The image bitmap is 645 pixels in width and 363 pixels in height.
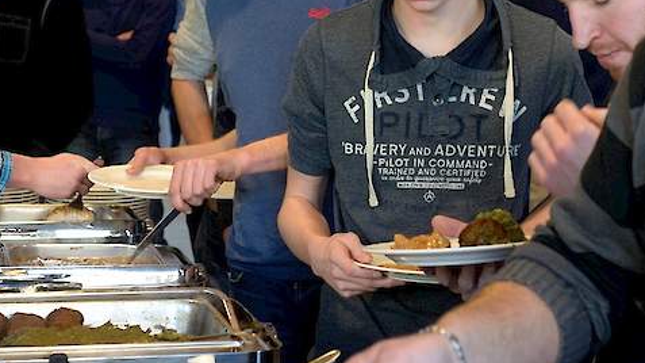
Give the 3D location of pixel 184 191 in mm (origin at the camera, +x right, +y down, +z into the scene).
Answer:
(-218, 16, 2386)

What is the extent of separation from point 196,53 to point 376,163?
124 cm

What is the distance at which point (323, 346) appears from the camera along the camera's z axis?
7.27ft

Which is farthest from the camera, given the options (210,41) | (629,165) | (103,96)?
(103,96)

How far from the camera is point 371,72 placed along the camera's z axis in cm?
212

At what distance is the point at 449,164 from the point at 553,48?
220mm

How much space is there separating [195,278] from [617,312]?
3.10 ft

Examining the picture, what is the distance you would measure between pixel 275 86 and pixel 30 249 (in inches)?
20.2

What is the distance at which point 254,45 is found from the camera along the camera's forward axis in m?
2.67

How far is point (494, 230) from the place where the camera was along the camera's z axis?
1.83 m

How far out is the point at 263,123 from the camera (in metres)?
2.69

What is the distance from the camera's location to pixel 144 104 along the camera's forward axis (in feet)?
17.5

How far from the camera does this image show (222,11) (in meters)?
2.75

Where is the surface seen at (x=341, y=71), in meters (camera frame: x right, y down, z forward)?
(0.03, -0.16, 2.16)

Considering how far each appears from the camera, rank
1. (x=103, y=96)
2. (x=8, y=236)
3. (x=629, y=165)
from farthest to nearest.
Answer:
1. (x=103, y=96)
2. (x=8, y=236)
3. (x=629, y=165)

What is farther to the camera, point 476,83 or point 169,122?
point 169,122

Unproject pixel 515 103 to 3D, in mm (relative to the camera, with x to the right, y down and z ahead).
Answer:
(266, -107, 2089)

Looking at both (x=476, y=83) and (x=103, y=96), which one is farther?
(x=103, y=96)

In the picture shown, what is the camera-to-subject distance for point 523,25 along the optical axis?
2.15 m

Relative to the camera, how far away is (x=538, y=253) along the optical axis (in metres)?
1.39

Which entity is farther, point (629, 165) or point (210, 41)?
point (210, 41)

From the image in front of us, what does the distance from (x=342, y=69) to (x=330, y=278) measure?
314 millimetres

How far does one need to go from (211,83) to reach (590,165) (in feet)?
12.9
